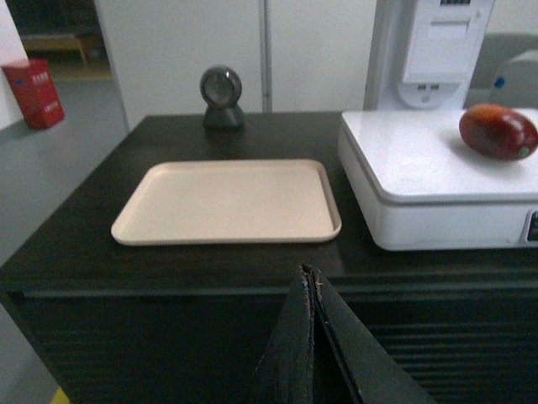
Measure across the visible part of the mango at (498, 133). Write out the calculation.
Real span ≈ 6.5 cm
Opposite edges: (491, 157), (507, 107)
Apparent span = √((507 - 491)² + (157 - 107)²) = 52 px
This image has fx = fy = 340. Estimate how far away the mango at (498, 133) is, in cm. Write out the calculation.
Depth = focal length · real span / apparent span = 340 · 6.5 / 52 = 42.5 cm
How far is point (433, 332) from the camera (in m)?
0.414
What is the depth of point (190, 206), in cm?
50.8
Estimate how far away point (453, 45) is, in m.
0.565
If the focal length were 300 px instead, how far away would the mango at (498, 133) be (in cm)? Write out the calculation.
Depth = focal length · real span / apparent span = 300 · 6.5 / 52 = 37.5 cm
